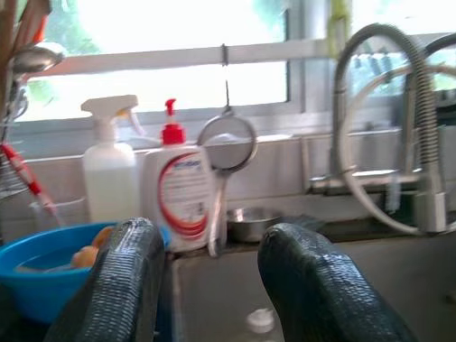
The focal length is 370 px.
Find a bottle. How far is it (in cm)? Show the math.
Pixel: (110, 175)
Opposite edges: (82, 159), (134, 157)
Span in the image = √((134 − 82)² + (159 − 157)²) = 52 px
True span ≈ 6.5 cm
Distance from the camera = focal length × true span ÷ span in the image = 370 × 6.5 ÷ 52 = 46.2 cm
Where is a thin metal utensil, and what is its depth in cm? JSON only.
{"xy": [227, 137], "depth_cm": 49.0}
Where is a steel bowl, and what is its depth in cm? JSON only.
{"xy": [249, 223], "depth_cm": 47.1}
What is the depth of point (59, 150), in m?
0.56
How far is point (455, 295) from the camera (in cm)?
50.6
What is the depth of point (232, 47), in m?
0.49
